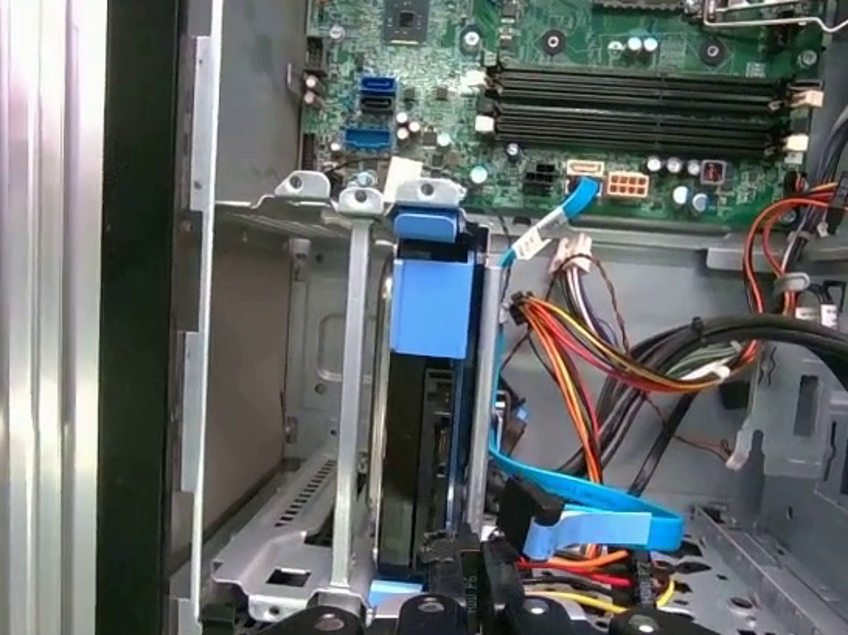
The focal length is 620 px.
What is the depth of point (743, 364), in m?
0.27
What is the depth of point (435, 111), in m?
0.30
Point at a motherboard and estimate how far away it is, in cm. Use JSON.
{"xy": [521, 76], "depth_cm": 29.5}
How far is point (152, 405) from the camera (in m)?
0.16
